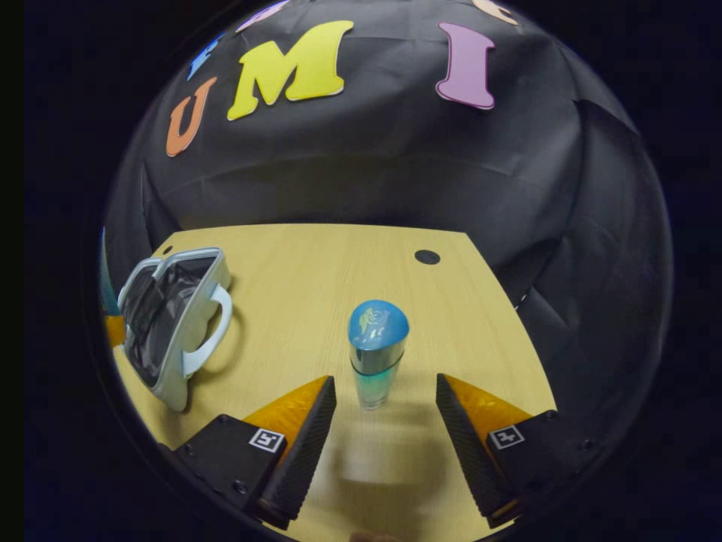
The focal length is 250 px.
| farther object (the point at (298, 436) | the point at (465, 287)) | the point at (465, 287) |
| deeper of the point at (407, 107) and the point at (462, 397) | the point at (407, 107) |
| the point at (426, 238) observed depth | 21.7 in |
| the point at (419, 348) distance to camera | 11.2 in |
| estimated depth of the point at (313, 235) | 22.1 in |
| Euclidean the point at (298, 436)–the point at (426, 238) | 21.2 in |
